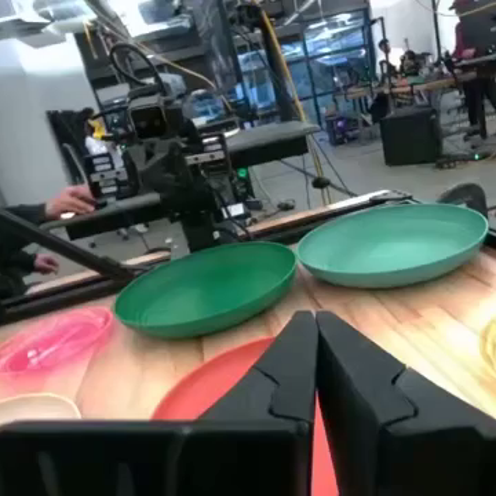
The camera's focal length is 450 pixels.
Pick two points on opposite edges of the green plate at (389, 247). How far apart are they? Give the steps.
Real span ≈ 23.5 cm
Edge pixels: (301, 259), (485, 233)
Span in pixels = √((485 − 301)² + (259 − 233)²) = 186 px
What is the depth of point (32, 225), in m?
0.718
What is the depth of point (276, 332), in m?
0.503
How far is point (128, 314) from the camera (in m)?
0.580
